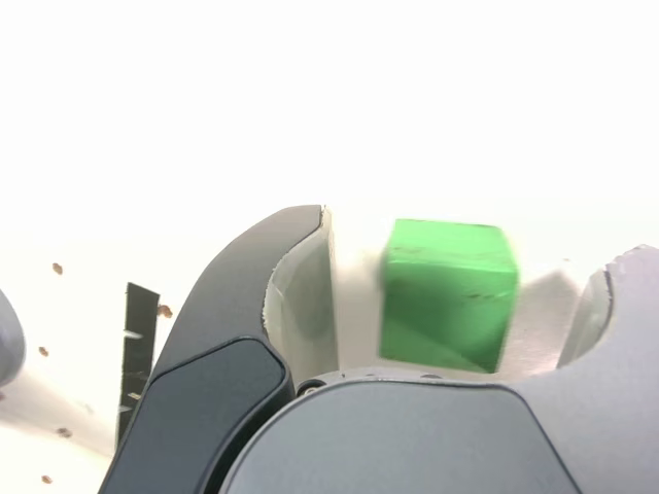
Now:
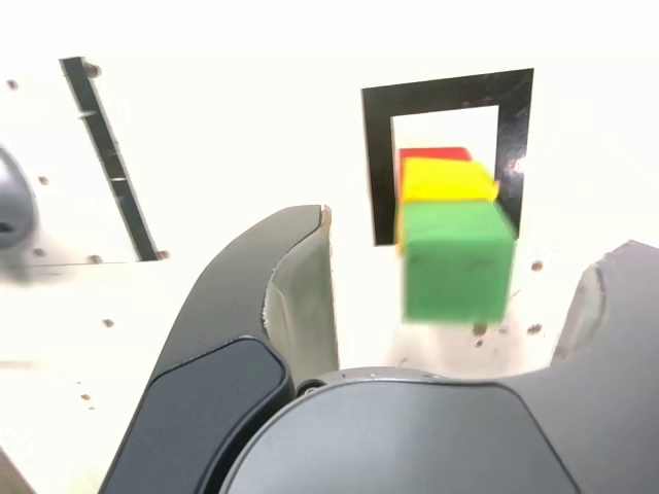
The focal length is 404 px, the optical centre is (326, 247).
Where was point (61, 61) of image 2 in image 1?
[127, 284]
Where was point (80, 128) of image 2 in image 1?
[114, 340]
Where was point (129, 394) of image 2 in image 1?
out of view
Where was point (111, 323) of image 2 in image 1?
[47, 482]
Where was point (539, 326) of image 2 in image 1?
out of view
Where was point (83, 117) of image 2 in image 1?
[124, 335]
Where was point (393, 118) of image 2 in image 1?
out of view
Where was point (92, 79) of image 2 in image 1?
[154, 315]
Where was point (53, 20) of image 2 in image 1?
[141, 251]
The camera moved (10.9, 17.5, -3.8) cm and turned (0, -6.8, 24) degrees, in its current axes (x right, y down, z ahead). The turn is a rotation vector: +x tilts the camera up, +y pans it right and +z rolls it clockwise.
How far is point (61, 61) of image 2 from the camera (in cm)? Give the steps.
Match in image 1: (127, 284)
Lens distortion: small
Corrected for the turn = (127, 284) rotated by (0, 6.8, -24) degrees = (212, 347)
Shift in y = 347 - 61 = 286 px
Pixels from centre = 347 - 247 = 100 px
Depth = (focal length * move down - pixels from centre * move ahead) / shift = (404 * 17.5 - 100 * (-3.8)) / 286 = (7070 - (-380)) / 286 = 7450 / 286 = 26.0 cm
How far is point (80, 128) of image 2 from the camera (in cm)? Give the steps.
Match in image 1: (114, 340)
Lens distortion: small
Corrected for the turn = (114, 340) rotated by (0, 6.8, -24) degrees = (223, 401)
Shift in y = 401 - 128 = 273 px
Pixels from centre = 401 - 247 = 154 px
Depth = (focal length * move down - pixels from centre * move ahead) / shift = (404 * 17.5 - 154 * (-3.8)) / 273 = (7070 - (-585.2)) / 273 = 7655.2 / 273 = 28.0 cm
